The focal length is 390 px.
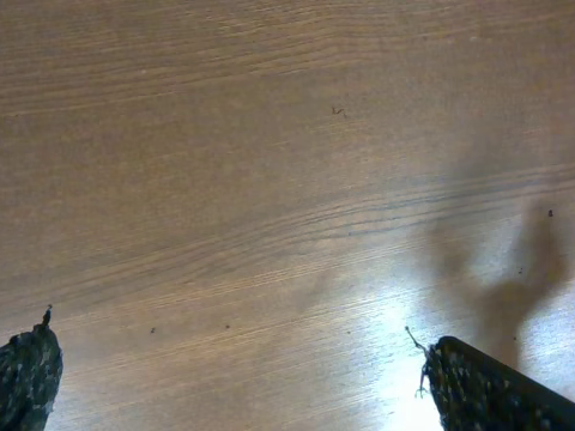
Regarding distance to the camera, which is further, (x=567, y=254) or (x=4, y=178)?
(x=567, y=254)

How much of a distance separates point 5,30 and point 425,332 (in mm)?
480

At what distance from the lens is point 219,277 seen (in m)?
0.360

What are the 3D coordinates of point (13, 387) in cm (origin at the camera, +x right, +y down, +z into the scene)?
(-5.5, 3.4, 7.3)

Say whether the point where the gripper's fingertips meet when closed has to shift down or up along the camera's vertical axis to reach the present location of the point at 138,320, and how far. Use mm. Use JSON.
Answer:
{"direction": "down", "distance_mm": 62}

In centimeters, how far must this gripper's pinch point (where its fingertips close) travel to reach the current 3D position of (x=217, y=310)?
27.9

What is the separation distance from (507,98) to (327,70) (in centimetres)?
19.3

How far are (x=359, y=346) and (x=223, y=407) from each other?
14.8 cm

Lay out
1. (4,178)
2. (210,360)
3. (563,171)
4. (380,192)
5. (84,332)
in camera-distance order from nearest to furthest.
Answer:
(4,178), (84,332), (210,360), (380,192), (563,171)

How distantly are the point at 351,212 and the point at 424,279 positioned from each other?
0.351 feet

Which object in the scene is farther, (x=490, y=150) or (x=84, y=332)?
(x=490, y=150)

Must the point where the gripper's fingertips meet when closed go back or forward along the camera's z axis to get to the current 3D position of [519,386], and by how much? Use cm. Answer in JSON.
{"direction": "back", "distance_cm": 2.1}

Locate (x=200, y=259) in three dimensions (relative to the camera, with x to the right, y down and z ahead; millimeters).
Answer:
(-81, 40, 354)

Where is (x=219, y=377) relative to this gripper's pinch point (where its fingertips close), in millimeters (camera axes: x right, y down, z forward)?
(-56, 122, 275)

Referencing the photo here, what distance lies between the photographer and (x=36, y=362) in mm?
80

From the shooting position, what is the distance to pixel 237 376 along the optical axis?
1.225 feet

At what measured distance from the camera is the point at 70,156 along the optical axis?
1.049 ft

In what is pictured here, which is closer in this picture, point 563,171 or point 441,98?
point 441,98

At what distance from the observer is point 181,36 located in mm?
333

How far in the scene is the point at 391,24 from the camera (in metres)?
0.378

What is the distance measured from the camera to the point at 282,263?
1.225 ft

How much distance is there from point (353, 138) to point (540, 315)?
0.291m

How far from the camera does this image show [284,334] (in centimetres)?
38.1

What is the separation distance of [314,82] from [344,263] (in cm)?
17.6

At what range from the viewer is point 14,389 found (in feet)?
0.240

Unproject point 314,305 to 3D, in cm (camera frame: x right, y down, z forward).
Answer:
(2.6, 8.9, 38.5)

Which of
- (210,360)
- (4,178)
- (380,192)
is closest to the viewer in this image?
(4,178)
